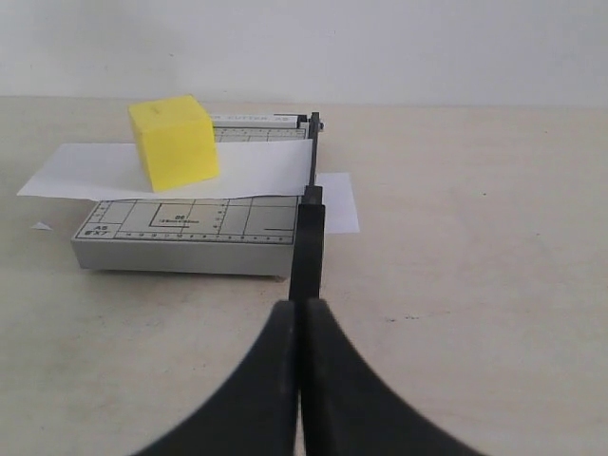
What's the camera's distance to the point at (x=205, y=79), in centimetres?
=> That's 67cm.
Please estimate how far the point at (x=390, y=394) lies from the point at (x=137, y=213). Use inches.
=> About 14in.
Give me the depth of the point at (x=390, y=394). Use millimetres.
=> Estimated at 76mm.
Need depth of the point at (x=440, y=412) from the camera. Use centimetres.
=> 29cm.
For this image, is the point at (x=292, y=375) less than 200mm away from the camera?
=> yes
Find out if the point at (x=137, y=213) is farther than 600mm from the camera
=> no
